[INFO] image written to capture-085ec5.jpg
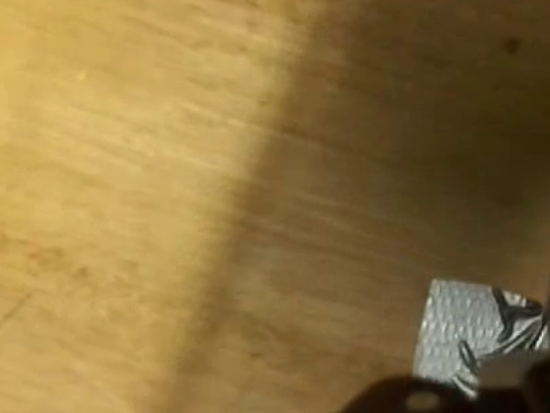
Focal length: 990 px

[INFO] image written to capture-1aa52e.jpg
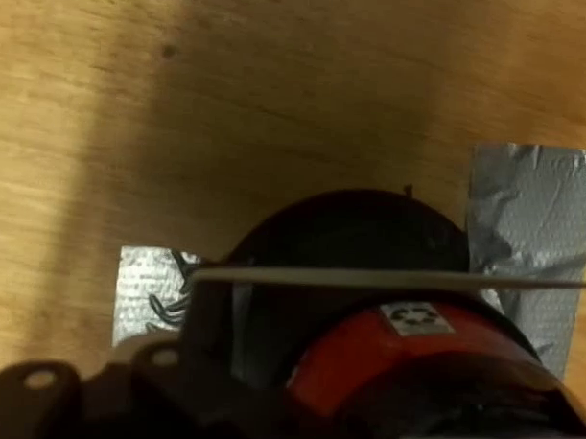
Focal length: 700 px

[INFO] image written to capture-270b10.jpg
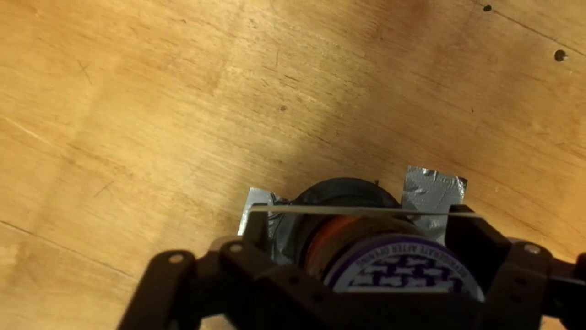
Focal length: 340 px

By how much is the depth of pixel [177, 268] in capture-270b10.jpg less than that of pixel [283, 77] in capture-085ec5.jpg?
15.3 cm
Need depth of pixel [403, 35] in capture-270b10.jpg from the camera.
26.3 cm
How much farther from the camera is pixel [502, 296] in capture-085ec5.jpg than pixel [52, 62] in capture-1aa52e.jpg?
4.5 cm
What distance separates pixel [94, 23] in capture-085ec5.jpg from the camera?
25.8 cm
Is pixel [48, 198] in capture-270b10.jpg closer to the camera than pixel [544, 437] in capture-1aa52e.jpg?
no
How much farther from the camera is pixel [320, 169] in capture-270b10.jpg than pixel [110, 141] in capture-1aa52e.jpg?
3.7 cm
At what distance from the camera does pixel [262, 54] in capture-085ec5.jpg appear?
25.5 cm
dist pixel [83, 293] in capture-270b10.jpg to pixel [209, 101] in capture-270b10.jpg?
17.3 cm
